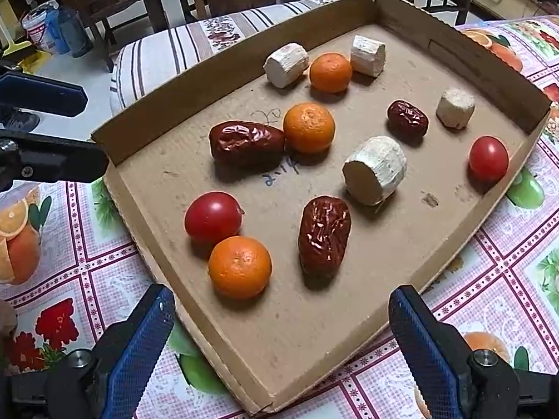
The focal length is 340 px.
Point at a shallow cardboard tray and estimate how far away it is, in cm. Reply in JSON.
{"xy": [272, 348], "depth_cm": 17.2}
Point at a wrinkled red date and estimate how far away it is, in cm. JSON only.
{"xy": [325, 228], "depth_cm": 17.8}
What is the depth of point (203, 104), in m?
0.258
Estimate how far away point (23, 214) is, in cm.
22.4
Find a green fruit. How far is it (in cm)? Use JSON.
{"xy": [198, 373], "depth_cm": 16.9}
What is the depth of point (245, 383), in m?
0.141
